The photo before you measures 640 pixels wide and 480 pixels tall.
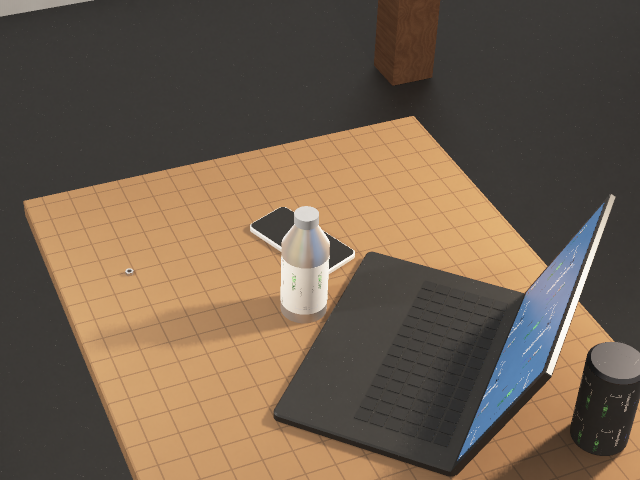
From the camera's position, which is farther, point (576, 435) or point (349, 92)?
point (349, 92)

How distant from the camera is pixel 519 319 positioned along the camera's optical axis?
1507mm

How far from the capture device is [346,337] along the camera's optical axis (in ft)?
4.956

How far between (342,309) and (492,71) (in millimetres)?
2472

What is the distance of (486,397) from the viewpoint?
140.8 cm

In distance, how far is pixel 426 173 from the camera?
1.807 metres

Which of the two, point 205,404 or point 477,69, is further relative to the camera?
point 477,69

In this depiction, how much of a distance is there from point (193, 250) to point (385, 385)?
35.6 centimetres

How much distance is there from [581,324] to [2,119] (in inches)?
95.46

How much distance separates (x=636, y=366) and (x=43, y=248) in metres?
0.788

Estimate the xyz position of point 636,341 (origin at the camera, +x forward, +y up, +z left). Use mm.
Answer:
(2933, -242, -754)

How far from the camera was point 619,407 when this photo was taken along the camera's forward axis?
133.5cm

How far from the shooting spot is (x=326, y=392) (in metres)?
1.436

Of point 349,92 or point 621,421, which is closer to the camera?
point 621,421

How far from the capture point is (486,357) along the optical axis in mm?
1491

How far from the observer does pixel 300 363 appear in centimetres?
149.0

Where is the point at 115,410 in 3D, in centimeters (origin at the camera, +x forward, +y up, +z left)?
(142.0, -19.7, 23.6)

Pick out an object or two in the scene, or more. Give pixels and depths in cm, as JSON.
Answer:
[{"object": "can", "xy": [607, 399], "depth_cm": 133.0}]
